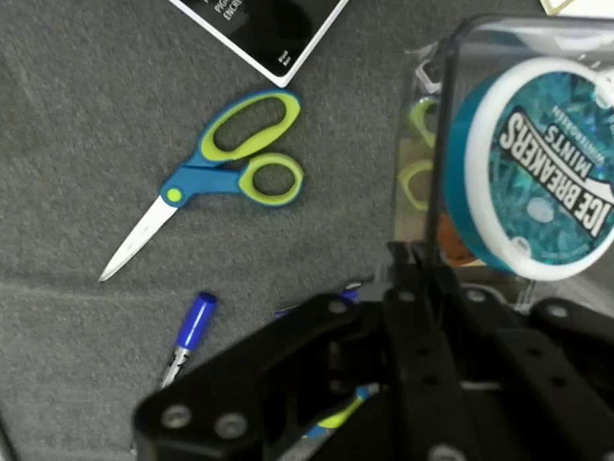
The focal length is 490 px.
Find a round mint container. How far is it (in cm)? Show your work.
Location: (540, 149)
Edges: (527, 277), (552, 57)
Size in pixels = √((552 - 527)² + (277 - 57)²) = 221 px
Physical size ≈ 6.9 cm
Distance = focal length · physical size / size in pixels = 490 · 6.9 / 221 = 15.3 cm
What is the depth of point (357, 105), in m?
0.364
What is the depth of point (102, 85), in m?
0.342
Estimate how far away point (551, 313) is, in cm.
11.8
